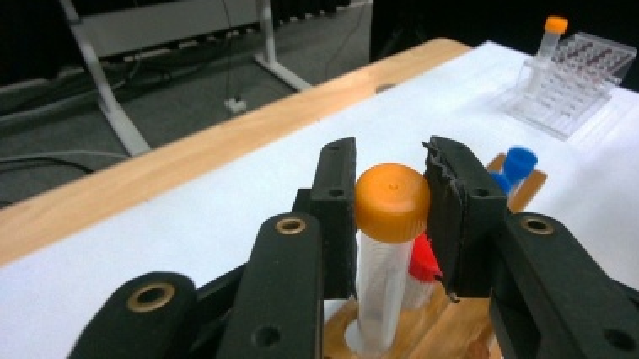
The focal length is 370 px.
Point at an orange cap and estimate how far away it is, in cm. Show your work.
Location: (390, 187)
Opposite edges: (391, 164), (391, 241)
Apparent size = 241 − 164 = 77 px
Actual size ≈ 2.0 cm
Distance = focal length × actual size / apparent size = 370 × 2.0 / 77 = 9.6 cm
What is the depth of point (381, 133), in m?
0.425
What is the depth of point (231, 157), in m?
0.411
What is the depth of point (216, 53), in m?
2.018
